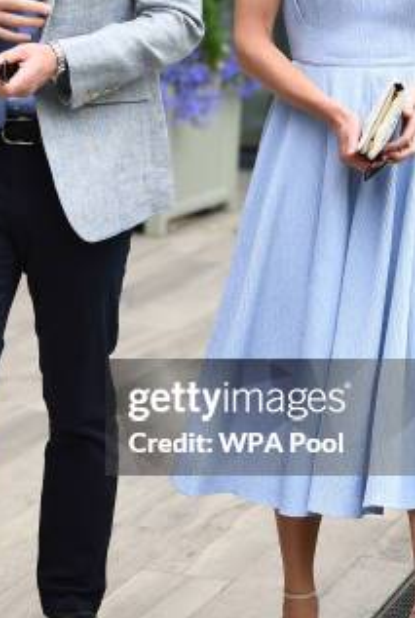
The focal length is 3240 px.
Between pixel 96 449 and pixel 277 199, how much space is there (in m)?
0.59

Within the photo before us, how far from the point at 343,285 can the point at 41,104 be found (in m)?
0.64

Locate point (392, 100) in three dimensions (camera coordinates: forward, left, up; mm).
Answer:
(5670, -324, 365)

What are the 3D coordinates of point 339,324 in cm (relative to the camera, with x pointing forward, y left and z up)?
(583, -24, -3)

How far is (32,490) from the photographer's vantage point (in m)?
8.20

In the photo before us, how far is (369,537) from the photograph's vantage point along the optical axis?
777 cm

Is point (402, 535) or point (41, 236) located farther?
point (402, 535)

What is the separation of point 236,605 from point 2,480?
4.85 feet

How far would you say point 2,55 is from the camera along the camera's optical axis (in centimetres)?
542

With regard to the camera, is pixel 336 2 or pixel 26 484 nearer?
pixel 336 2

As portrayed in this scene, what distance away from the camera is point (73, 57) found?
5.61 m

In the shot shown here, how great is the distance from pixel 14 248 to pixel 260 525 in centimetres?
218

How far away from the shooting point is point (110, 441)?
6103 mm

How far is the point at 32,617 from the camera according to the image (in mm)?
6756

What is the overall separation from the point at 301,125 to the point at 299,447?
59 cm

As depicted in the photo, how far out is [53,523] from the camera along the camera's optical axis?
612 cm

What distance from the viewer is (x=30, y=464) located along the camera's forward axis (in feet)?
28.0

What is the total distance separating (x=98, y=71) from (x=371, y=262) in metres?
0.61

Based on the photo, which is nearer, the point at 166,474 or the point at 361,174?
the point at 361,174

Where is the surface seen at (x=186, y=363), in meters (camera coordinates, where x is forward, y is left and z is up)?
(8.90, 0.06, -0.15)

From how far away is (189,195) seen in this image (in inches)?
568
